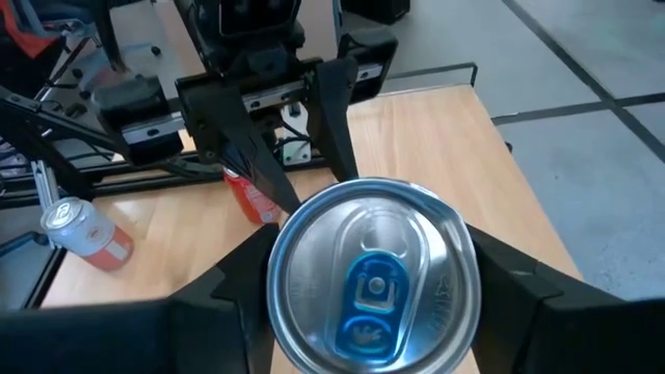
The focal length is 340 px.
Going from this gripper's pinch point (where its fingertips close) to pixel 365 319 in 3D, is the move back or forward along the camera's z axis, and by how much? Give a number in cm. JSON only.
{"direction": "back", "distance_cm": 2.9}

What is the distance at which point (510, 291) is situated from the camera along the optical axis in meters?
0.075

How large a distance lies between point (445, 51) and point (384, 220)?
2.545 meters

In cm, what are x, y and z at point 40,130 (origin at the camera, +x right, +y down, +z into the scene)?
(-46.1, -9.0, 52.9)

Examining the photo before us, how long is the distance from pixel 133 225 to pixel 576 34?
2.812m

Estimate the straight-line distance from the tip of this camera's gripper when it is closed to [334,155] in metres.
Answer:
0.112

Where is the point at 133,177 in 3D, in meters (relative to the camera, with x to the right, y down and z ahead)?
(-0.396, -0.020, 0.673)

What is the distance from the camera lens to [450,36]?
2428mm

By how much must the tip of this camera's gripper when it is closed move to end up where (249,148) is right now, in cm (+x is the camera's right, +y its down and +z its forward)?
(-5.5, -4.0, 7.6)

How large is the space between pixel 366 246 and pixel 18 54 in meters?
2.705

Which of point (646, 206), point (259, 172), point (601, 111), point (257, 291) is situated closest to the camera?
point (257, 291)

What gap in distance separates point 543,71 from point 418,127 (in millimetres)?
2049

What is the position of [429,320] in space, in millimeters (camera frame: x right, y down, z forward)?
(24, 32, 81)

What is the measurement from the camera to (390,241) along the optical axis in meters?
0.084

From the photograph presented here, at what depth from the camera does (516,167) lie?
393mm

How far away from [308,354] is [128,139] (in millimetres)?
157

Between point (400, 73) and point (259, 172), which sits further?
point (400, 73)

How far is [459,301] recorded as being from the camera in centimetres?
8.0

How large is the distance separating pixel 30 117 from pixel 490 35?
104.01 inches

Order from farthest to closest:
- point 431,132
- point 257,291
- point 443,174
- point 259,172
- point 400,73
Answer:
1. point 400,73
2. point 431,132
3. point 443,174
4. point 259,172
5. point 257,291

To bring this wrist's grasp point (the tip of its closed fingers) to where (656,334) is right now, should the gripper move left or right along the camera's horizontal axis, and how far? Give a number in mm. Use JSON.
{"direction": "right", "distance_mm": 34}

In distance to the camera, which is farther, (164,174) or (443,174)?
(164,174)

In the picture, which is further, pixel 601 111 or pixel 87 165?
pixel 601 111

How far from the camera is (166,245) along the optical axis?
1.880 feet

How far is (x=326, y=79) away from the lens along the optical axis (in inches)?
7.92

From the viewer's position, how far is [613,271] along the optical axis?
1213 mm

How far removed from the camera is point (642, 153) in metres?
1.536
